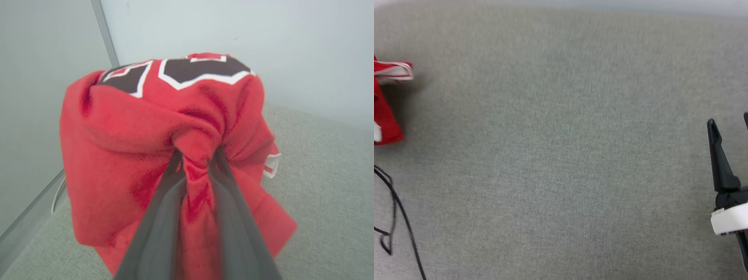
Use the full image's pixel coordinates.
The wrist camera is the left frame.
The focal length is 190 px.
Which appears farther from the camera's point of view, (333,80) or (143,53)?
(143,53)

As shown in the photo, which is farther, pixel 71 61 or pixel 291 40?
pixel 71 61

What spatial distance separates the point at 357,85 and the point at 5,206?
850 mm

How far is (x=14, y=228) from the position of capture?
509 millimetres

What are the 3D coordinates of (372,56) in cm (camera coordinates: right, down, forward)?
(35.2, -15.8, 31.4)

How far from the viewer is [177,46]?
536 millimetres

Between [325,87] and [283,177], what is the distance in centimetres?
30.4

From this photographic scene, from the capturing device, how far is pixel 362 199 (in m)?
0.204

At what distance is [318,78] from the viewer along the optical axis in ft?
1.285

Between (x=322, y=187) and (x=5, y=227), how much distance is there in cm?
68.8

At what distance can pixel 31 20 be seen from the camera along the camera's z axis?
38.9 cm

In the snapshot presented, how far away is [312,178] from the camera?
0.227 meters

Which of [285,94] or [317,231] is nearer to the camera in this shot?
[317,231]

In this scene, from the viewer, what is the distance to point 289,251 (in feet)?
0.588

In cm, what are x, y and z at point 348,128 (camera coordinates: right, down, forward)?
(26.9, -2.0, 29.1)

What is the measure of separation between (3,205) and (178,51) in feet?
1.924

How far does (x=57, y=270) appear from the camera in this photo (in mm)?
199
